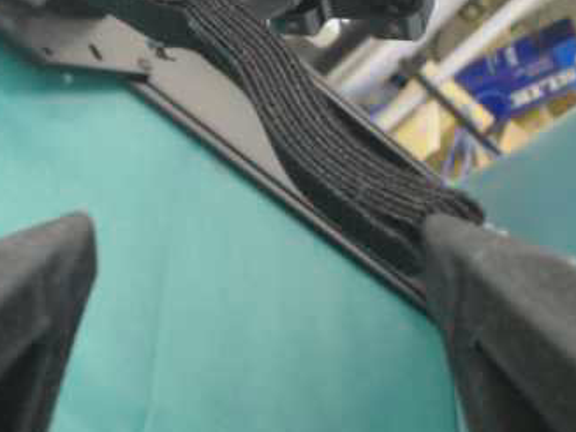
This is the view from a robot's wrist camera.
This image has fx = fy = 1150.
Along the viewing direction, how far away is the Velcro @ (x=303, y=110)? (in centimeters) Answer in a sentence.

The Velcro @ (x=303, y=110) is at a depth of 17.8 centimeters.

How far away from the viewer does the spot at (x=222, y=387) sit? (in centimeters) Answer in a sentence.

Along the camera's viewing axis, the spot at (x=222, y=387) is 56.1 centimeters out.

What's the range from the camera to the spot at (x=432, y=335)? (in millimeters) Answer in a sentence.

In camera coordinates, the spot at (x=432, y=335) has a depth of 764 millimeters.

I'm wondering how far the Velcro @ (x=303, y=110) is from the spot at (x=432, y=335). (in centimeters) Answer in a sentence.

The 3D distance between the spot at (x=432, y=335) and the Velcro @ (x=303, y=110) comes to 60.1 centimeters.

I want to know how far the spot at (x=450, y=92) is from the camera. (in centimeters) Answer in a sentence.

In this image, the depth of the spot at (x=450, y=92) is roughly 247.3 centimeters.

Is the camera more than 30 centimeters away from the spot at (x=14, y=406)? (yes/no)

no

